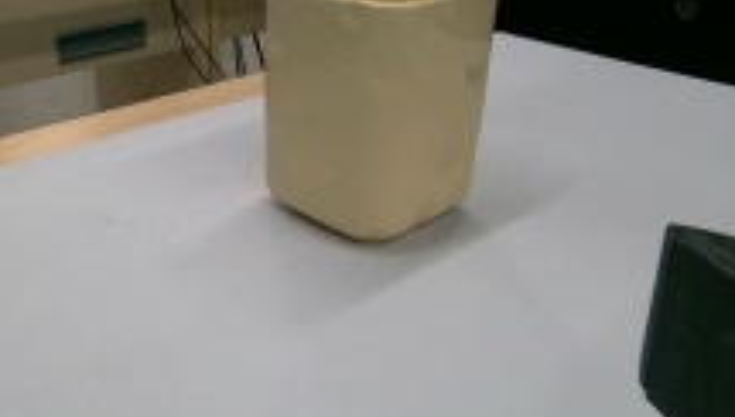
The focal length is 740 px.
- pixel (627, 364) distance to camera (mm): 284
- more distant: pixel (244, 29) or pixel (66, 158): pixel (244, 29)
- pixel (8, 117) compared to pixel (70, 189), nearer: pixel (70, 189)
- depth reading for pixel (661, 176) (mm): 436
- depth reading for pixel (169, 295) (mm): 298
